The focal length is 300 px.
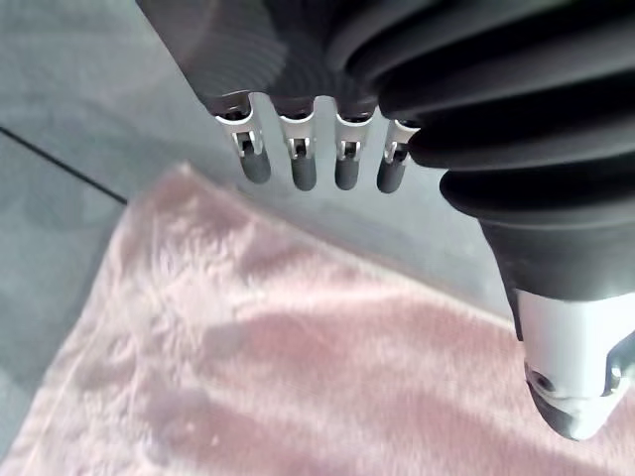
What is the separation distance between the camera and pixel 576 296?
61mm

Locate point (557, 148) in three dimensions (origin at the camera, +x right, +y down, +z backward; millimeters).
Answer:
(34, -14, -44)

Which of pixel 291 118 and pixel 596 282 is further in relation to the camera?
pixel 291 118

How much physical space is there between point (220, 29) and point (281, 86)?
2.3cm

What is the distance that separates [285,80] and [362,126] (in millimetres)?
48

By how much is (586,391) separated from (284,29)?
129 millimetres

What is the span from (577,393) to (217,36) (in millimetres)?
140

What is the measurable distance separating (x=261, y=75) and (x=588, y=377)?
12.4cm

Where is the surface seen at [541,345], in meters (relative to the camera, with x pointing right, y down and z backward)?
(0.059, 0.027, -0.083)

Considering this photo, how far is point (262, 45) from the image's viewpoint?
0.224ft

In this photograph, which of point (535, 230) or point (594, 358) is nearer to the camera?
point (535, 230)

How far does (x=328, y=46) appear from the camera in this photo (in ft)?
0.21

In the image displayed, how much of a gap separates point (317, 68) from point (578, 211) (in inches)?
2.51

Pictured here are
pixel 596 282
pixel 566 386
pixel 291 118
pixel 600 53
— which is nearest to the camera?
pixel 600 53

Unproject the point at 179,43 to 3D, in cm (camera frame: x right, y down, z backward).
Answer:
(-3.4, -4.7, -6.9)

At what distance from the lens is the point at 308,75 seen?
0.08m

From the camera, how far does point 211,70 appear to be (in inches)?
3.08

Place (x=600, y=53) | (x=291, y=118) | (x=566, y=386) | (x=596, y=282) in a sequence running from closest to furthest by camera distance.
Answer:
1. (x=600, y=53)
2. (x=596, y=282)
3. (x=566, y=386)
4. (x=291, y=118)

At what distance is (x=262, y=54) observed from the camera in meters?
0.07

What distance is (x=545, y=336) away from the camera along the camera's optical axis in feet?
0.26

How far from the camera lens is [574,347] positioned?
7.5 cm

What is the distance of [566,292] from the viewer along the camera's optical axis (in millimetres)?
63
